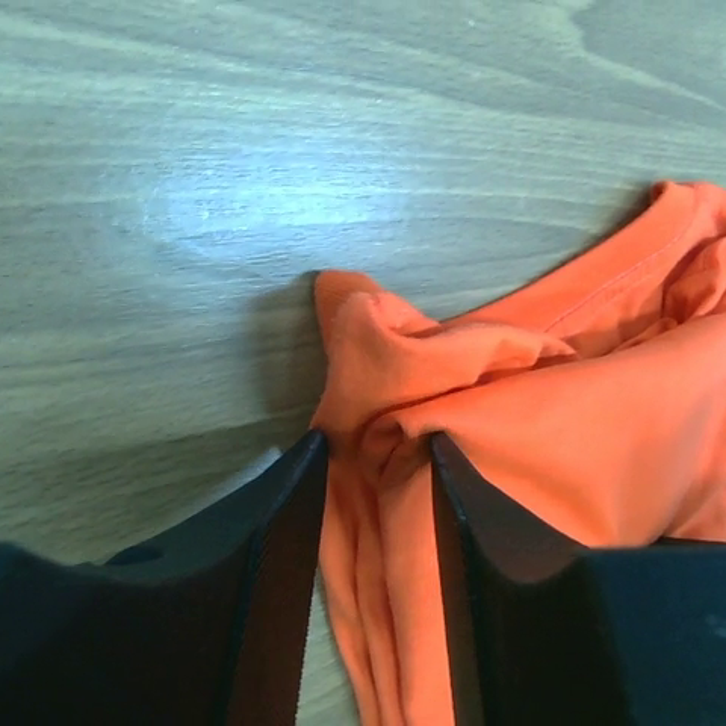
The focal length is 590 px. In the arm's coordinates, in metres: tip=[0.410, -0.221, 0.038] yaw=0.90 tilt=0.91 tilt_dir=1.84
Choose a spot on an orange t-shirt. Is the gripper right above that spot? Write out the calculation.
Orange t-shirt: pixel (593, 425)
Spot straight below the gripper: (374, 444)
Gap right in the image ≈ 0.069 m
Gap up in the image ≈ -0.004 m
Image right, in the arm's axes = (cos(yaw), sin(yaw)) = (cos(0.90), sin(0.90)) = (0.622, 0.783)
Image up, in the arm's axes = (-sin(yaw), cos(yaw)) = (-0.783, 0.622)
Move = gap right × image right + gap up × image up = 0.069 × (0.622, 0.783) + (-0.004) × (-0.783, 0.622) = (0.046, 0.052) m
New position = tip + move = (0.410, -0.221) + (0.046, 0.052) = (0.456, -0.169) m
Distance to move = √(0.046² + 0.052²) = 0.069 m
Lined up (within 0.02 m)? 0.069 ≥ 0.02, so no
